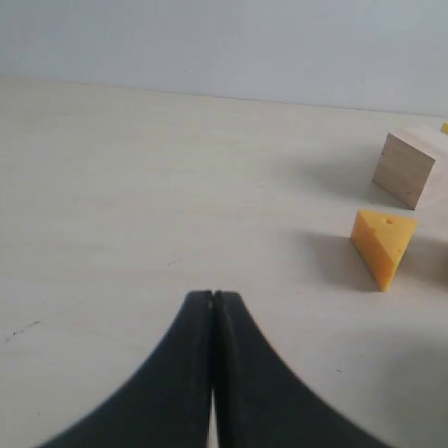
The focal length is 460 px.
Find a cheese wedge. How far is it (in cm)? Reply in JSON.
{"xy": [382, 245], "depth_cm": 35.8}
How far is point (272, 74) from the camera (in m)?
0.653
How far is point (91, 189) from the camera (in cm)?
44.5
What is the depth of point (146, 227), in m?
0.407
